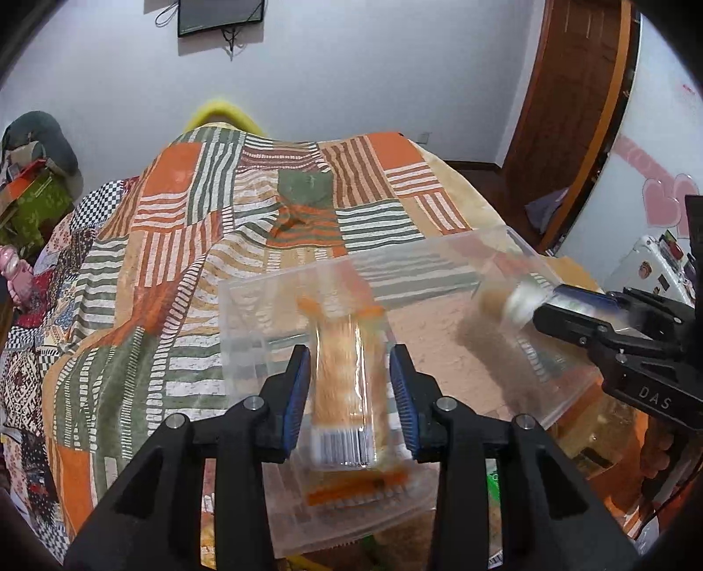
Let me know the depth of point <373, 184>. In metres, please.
Relative to the camera, point <373, 184> sits at a depth of 0.518 m.

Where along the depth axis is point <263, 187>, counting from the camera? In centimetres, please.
Point <263, 187> lies at roughly 42.1 cm from the camera.

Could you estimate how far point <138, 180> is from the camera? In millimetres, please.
The estimated depth of point <138, 180> from the camera is 439 mm.

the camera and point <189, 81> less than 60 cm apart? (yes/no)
no

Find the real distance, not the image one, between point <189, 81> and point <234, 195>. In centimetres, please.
In the real scene, point <189, 81> and point <234, 195> are separated by 106.9 cm, point to point.

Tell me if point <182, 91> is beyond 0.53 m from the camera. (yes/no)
yes

